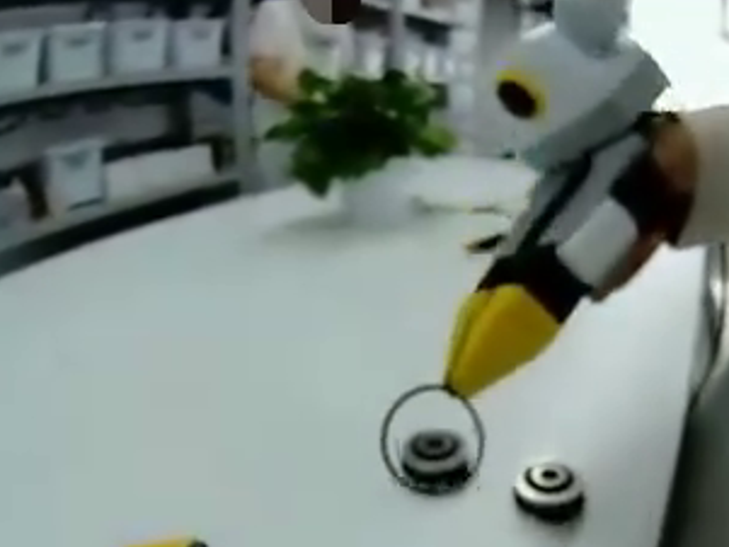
the point at 323,444 camera distance: 35 cm
the point at 214,189 camera distance: 313 cm
the point at 146,100 camera distance: 274 cm
the point at 718,139 camera distance: 20 cm
